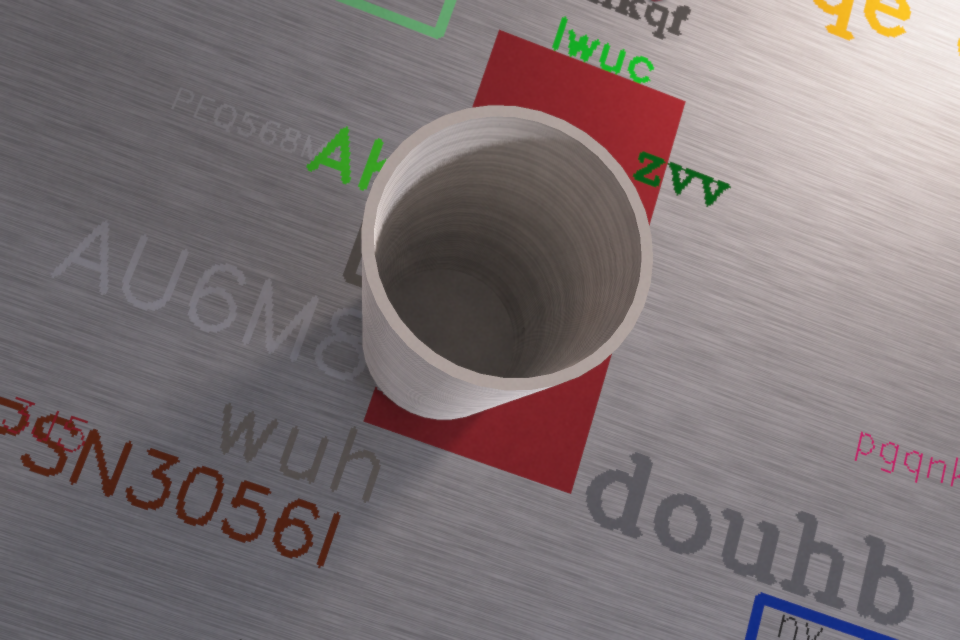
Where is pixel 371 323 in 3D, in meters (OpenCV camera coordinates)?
(-0.029, 0.001, 0.346)

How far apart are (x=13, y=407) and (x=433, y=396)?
0.13 meters

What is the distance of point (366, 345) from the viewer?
1.277ft

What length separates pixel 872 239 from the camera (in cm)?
46.1

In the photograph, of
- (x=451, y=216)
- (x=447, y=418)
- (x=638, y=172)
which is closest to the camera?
(x=451, y=216)

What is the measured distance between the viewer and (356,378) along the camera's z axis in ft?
1.36

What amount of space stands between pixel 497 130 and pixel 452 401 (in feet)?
0.24

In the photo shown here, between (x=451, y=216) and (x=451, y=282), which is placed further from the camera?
(x=451, y=282)

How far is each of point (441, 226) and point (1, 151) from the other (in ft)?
0.46

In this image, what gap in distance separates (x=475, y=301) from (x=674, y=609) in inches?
4.57

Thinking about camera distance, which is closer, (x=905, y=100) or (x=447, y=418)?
(x=447, y=418)

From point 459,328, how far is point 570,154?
0.10 meters

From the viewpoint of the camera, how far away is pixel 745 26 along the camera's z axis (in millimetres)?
472

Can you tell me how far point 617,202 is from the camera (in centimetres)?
33.8

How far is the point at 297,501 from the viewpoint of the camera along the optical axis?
0.40 m

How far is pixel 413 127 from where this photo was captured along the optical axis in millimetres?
438

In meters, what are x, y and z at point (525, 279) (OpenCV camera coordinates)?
(0.014, -0.012, 0.403)

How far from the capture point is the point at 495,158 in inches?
13.88

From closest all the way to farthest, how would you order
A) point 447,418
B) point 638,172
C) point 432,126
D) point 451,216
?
point 432,126, point 451,216, point 447,418, point 638,172

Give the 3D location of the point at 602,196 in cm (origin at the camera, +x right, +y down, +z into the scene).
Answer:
(3.2, -3.2, 34.3)

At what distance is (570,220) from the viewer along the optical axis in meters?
0.36

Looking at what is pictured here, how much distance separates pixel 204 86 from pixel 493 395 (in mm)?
166

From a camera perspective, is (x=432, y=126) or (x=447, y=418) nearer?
(x=432, y=126)
